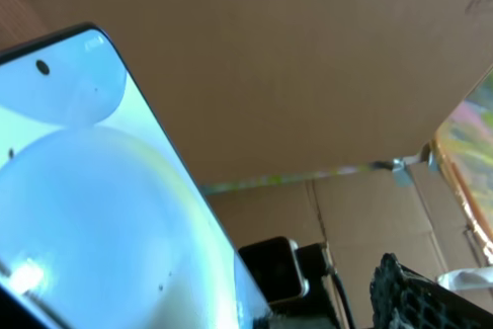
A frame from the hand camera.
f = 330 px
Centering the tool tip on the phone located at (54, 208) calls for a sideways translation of 2.8 cm to the left.
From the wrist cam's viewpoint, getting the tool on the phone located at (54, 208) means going up.
